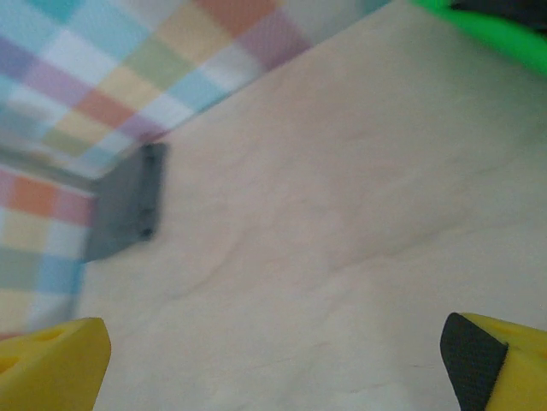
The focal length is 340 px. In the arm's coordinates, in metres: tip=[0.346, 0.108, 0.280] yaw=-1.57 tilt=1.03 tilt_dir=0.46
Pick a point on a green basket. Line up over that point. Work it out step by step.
Green basket: at (515, 40)
Going straight down, the gripper lands at: (460, 347)
Gap right in the picture ≈ 0.098 m
Gap up in the picture ≈ 0.202 m
Picture right, in the arm's axes = (cos(yaw), sin(yaw)) = (cos(-1.57), sin(-1.57)) = (0.001, -1.000)
Picture up, in the arm's axes = (-sin(yaw), cos(yaw)) = (1.000, 0.001)
Move = gap right × picture right + gap up × picture up = 0.098 × (0.001, -1.000) + 0.202 × (1.000, 0.001) = (0.202, -0.098) m
Target = tip + move = (0.346, 0.108) + (0.202, -0.098) = (0.548, 0.010) m
Length of the move = √(0.202² + (-0.098)²) = 0.225 m
Lined up before moving (within 0.02 m)? 0.225 ≥ 0.02, so no
